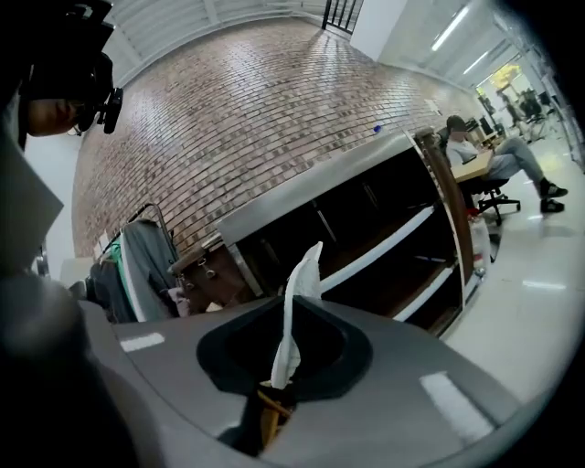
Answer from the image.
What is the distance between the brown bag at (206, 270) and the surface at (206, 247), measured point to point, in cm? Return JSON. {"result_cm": 7.1}
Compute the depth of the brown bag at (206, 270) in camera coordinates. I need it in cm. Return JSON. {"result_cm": 37.2}
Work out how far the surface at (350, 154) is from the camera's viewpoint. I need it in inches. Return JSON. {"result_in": 14.6}
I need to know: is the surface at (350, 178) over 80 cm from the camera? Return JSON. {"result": false}
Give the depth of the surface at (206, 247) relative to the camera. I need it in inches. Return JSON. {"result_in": 14.5}
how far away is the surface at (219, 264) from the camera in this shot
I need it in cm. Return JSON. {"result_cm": 37.5}
